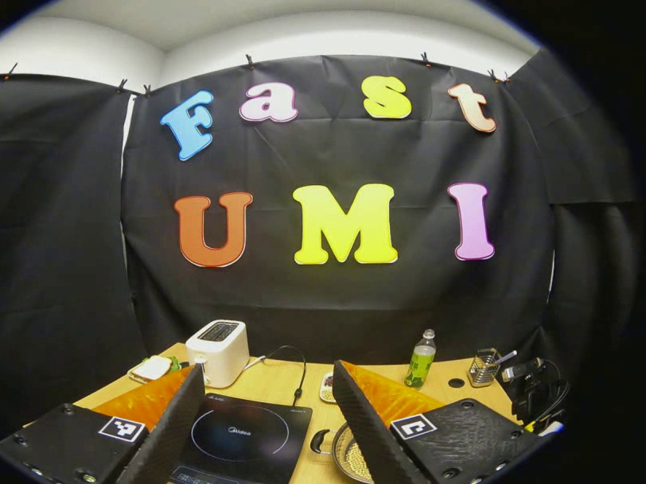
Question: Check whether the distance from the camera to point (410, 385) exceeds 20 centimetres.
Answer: Yes.

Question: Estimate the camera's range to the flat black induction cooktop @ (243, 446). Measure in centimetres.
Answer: 30.2 centimetres.

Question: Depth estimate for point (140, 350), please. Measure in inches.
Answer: 31.4 inches.

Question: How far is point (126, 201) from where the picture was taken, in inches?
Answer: 32.8 inches.

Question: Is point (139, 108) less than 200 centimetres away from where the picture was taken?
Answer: Yes.

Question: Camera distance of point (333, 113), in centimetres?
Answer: 78.1 centimetres.

